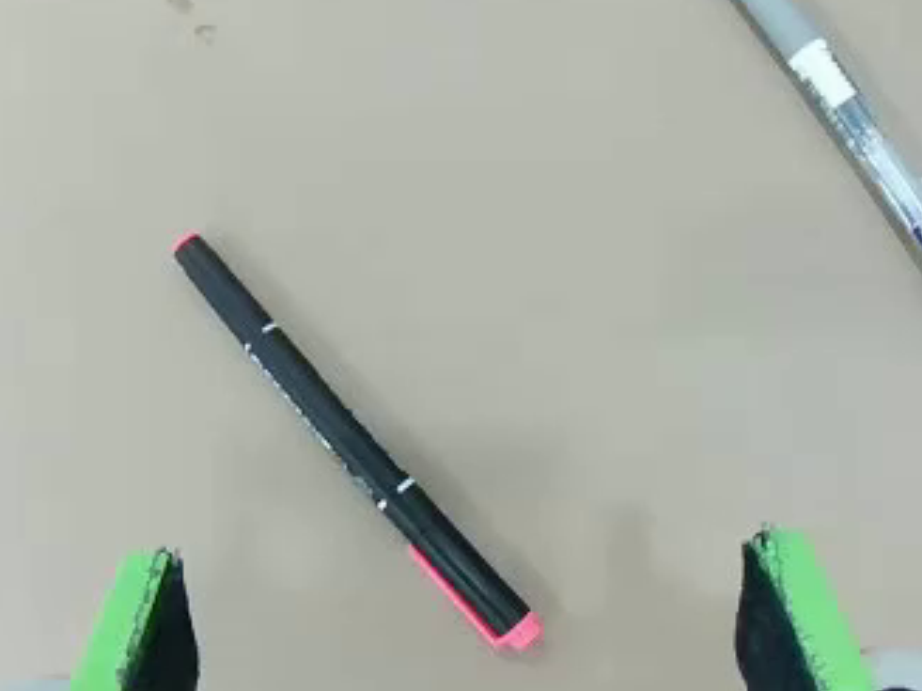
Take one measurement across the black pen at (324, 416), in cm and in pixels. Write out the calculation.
Physical span ≈ 13.2 cm
Opposite edges: (174, 246), (526, 646)
Apparent span = √((526 − 174)² + (646 − 246)²) = 533 px
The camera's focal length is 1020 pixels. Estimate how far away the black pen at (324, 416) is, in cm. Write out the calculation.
Distance from the camera = focal length × physical span ÷ apparent span = 1020 × 13.2 ÷ 533 = 25.3 cm
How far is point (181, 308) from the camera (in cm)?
26.2
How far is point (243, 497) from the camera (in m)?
0.254
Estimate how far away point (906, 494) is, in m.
0.229
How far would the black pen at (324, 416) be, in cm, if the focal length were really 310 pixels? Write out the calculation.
Distance from the camera = focal length × physical span ÷ apparent span = 310 × 13.2 ÷ 533 = 7.7 cm
